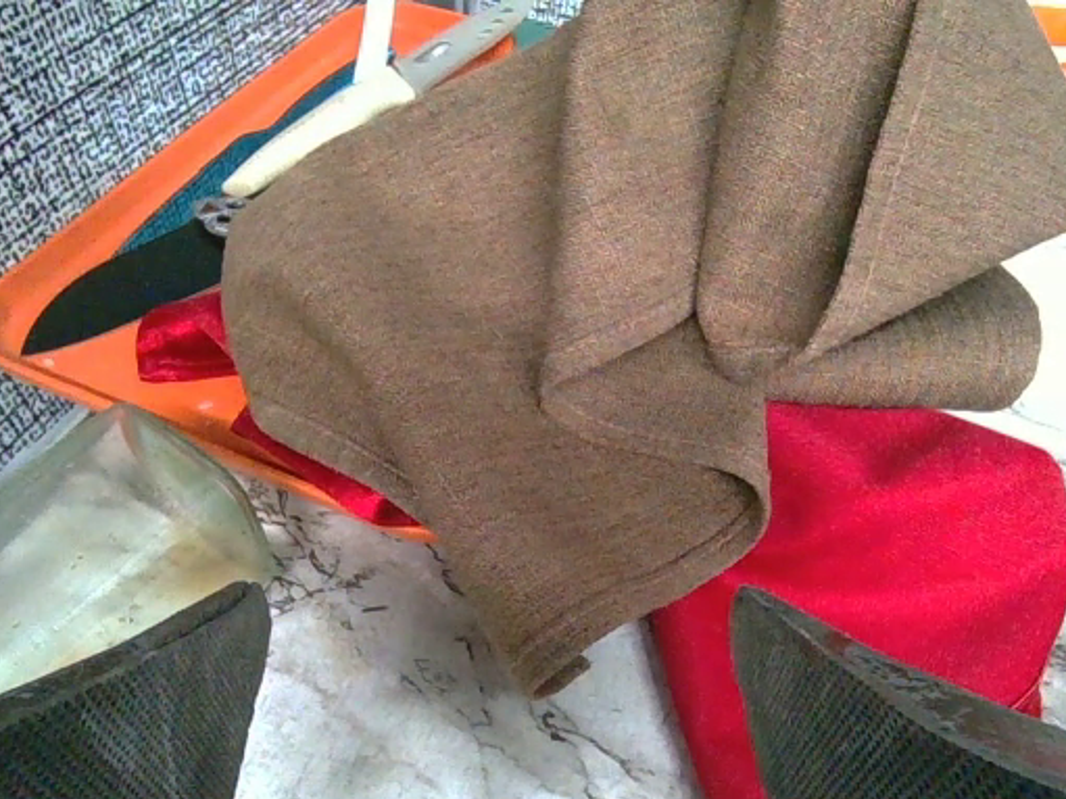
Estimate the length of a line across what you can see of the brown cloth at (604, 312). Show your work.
Physical size ≈ 22.1 cm
Edges: (343, 472), (1045, 45)
Size in the image = √((1045 − 343)² + (472 − 45)²) = 822 px
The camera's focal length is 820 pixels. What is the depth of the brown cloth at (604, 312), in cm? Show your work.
Distance = focal length × physical size / size in the image = 820 × 22.1 / 822 = 22.0 cm
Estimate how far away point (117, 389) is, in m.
0.285
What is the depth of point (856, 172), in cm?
21.2
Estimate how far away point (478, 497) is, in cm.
20.2
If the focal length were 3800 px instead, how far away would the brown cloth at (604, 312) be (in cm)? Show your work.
Distance = focal length × physical size / size in the image = 3800 × 22.1 / 822 = 102.2 cm
